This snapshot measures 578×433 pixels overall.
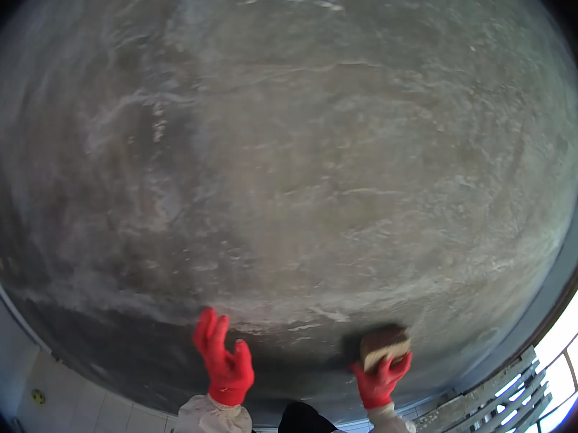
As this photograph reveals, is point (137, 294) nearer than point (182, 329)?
Yes

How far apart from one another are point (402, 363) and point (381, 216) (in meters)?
0.351

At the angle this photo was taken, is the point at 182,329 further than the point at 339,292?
Yes

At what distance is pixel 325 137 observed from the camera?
0.665 feet

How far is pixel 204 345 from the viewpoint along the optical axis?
0.258 metres

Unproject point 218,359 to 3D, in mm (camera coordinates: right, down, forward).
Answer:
(-97, 199, 251)

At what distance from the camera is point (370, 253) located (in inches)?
10.69

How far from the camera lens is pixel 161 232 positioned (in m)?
0.243

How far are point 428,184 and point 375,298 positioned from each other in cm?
19.1

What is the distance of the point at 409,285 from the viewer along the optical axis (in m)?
0.308

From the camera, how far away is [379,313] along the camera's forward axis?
0.336 meters

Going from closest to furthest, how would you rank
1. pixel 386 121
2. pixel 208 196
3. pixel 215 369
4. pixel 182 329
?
pixel 386 121 < pixel 208 196 < pixel 215 369 < pixel 182 329

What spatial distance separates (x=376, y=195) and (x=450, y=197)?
117mm

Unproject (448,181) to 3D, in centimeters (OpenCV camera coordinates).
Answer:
(20.2, -4.6, 22.5)

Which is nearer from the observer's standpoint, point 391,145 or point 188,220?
point 391,145

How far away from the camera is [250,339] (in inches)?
14.14

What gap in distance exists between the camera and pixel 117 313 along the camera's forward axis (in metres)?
0.326

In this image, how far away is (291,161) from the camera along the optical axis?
213mm

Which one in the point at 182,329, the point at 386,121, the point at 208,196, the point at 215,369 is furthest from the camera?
the point at 182,329

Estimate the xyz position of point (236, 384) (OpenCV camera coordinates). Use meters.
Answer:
(-0.077, 0.253, 0.257)

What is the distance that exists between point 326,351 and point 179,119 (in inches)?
18.24

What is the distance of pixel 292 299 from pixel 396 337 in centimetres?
21.5

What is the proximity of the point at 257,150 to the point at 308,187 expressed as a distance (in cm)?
6.3
